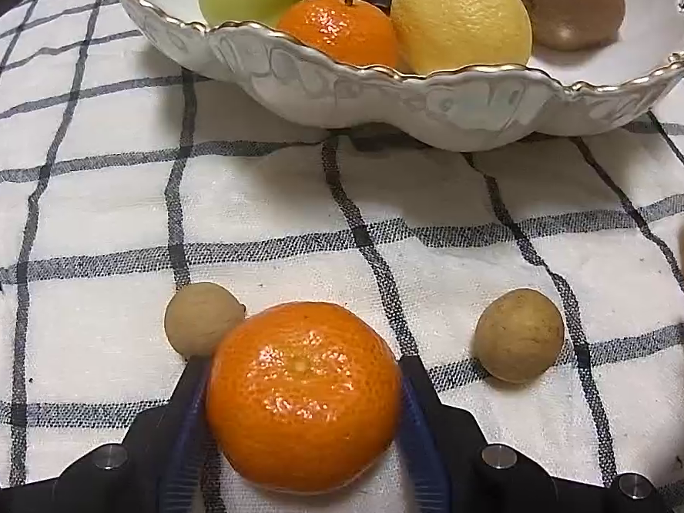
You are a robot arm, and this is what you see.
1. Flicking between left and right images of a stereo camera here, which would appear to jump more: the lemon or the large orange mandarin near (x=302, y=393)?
the large orange mandarin
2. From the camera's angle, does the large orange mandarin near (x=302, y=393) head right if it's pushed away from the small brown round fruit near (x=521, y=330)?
no
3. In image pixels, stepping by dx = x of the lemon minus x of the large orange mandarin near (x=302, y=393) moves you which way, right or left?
right
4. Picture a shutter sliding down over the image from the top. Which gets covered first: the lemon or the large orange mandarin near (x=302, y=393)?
the lemon
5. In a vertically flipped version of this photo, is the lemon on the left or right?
right
